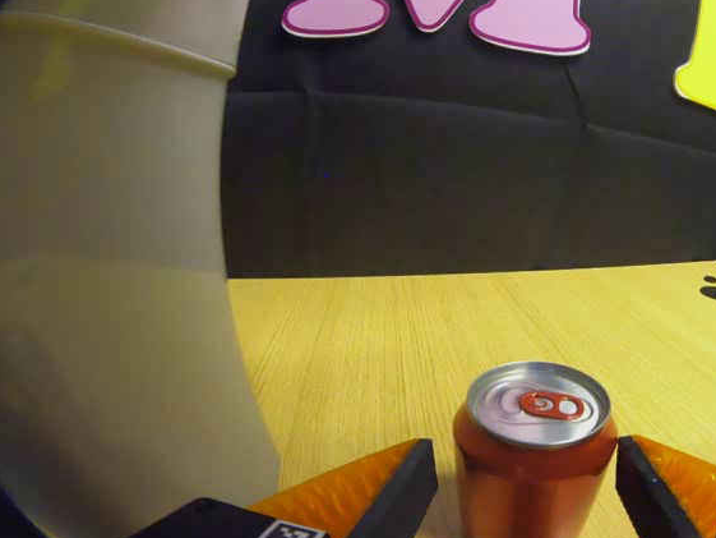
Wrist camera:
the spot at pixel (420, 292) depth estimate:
48.8 cm
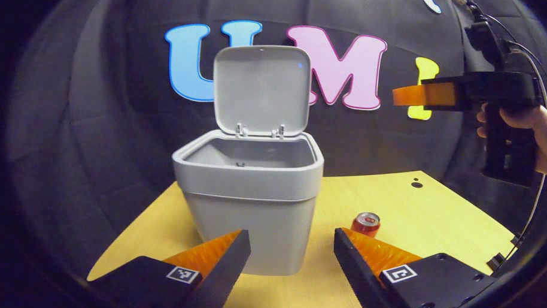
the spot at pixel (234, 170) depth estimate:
22.1 cm
